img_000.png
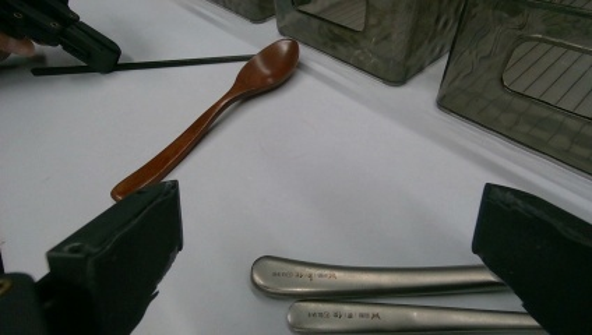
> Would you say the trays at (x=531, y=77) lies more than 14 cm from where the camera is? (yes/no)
yes
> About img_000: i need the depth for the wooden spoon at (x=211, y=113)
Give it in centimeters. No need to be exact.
22 cm
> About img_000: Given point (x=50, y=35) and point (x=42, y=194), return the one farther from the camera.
point (x=50, y=35)
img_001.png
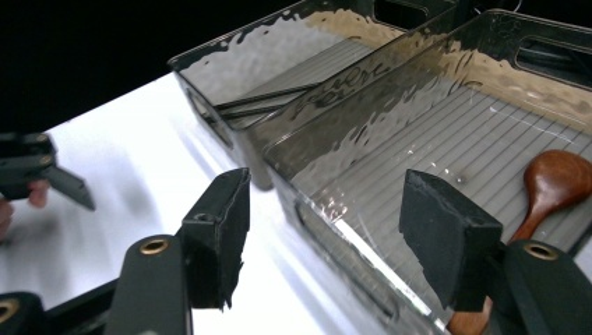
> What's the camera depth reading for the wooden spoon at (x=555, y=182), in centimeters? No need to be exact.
22 cm
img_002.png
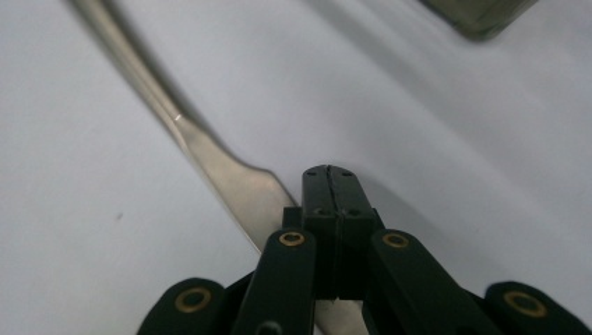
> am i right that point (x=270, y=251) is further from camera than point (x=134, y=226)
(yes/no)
no
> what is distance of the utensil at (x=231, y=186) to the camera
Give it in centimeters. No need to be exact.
11 cm
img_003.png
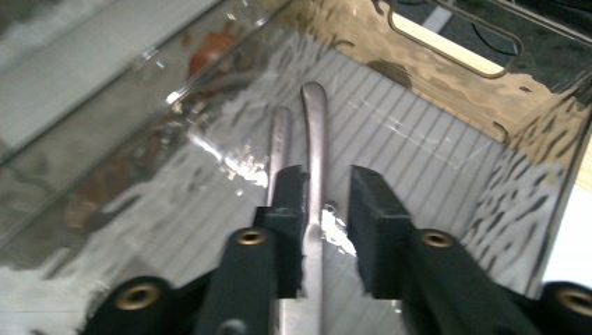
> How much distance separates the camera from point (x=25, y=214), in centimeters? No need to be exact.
13 cm
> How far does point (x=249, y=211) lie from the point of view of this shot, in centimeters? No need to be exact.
19 cm
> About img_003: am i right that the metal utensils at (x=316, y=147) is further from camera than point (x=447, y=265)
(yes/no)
yes
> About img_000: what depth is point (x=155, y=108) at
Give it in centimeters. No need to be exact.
25 cm
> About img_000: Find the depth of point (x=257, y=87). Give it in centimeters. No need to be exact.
24 cm
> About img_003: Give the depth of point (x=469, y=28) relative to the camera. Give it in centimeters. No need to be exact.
19 cm
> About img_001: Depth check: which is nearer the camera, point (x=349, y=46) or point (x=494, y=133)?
point (x=494, y=133)
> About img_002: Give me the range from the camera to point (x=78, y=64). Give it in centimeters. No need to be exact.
12 cm
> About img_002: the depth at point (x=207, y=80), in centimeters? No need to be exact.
12 cm
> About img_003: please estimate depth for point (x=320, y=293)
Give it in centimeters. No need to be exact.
17 cm
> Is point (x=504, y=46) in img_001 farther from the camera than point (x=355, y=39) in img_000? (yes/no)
yes
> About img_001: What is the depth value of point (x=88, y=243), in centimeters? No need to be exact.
27 cm
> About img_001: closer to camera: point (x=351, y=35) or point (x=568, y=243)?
point (x=568, y=243)
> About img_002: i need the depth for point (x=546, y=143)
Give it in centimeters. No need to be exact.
11 cm
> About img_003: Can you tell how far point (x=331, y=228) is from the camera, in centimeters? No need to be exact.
18 cm
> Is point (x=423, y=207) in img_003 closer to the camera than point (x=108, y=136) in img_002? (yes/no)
no
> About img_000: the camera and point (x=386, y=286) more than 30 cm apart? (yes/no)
no
